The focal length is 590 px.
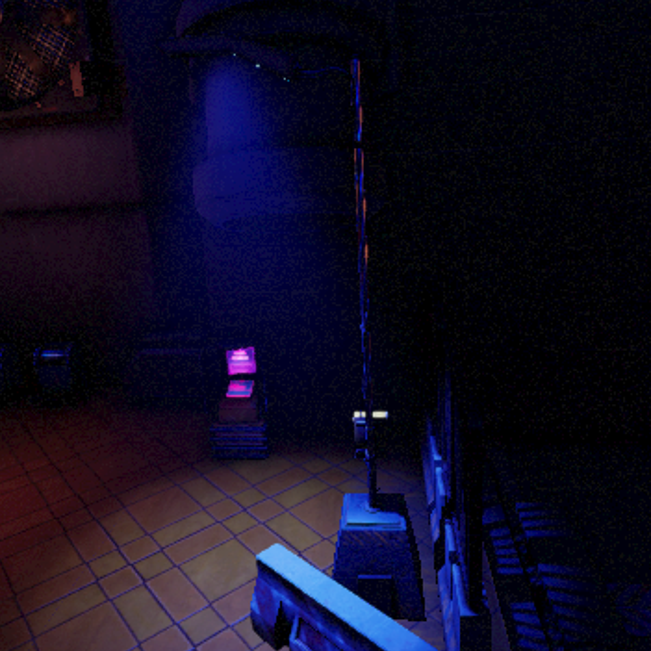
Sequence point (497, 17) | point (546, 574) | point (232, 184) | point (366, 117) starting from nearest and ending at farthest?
1. point (546, 574)
2. point (232, 184)
3. point (366, 117)
4. point (497, 17)

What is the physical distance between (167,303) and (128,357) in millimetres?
1619

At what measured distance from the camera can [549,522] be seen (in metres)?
7.30

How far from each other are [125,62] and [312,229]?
6192 millimetres

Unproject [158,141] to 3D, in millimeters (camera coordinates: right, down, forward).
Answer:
(-3675, -4030, 12702)

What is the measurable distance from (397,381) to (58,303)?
8257 mm

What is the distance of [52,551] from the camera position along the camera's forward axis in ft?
26.2

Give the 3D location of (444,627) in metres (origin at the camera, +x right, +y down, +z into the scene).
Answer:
(1.21, 3.12, 6.29)

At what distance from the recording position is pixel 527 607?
6.71 meters

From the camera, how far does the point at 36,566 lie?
7.70 metres

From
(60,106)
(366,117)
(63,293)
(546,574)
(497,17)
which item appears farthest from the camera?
(63,293)

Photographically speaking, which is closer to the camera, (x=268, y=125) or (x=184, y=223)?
(x=268, y=125)

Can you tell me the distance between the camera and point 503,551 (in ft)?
24.9

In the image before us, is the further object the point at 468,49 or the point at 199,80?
the point at 468,49

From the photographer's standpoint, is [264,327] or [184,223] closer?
[264,327]

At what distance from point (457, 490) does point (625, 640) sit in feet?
6.26

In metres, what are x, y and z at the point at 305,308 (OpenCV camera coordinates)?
(-0.38, -0.31, 10.40)

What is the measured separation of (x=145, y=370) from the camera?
12.1 m

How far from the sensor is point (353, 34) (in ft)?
23.5

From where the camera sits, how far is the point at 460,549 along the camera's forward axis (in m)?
6.05

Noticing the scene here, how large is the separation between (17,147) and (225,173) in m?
8.04

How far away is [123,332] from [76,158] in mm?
4015

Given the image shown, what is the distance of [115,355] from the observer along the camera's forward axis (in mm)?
13841
